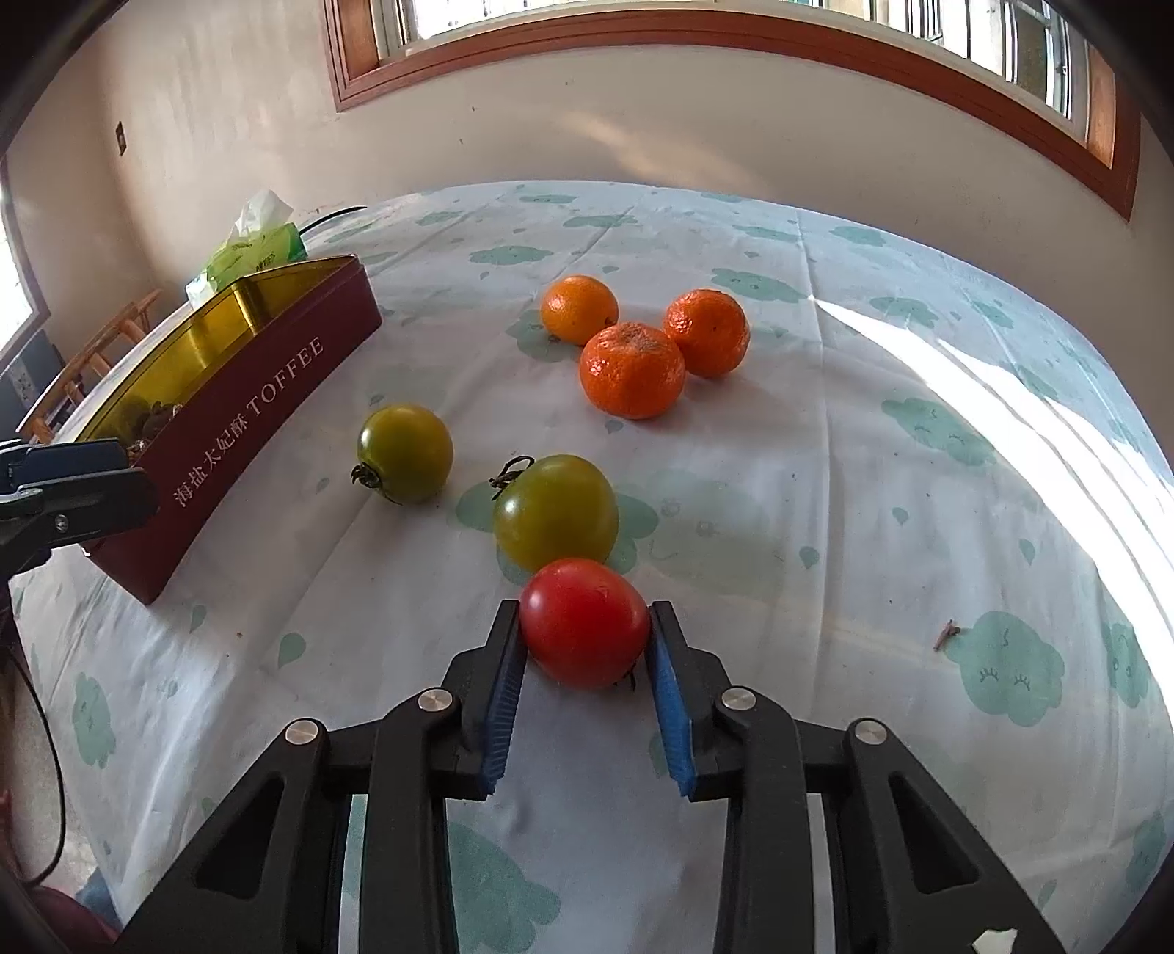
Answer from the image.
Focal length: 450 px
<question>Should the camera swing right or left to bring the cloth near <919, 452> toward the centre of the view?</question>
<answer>Right.</answer>
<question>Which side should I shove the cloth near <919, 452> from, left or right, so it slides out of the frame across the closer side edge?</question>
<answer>Left.</answer>
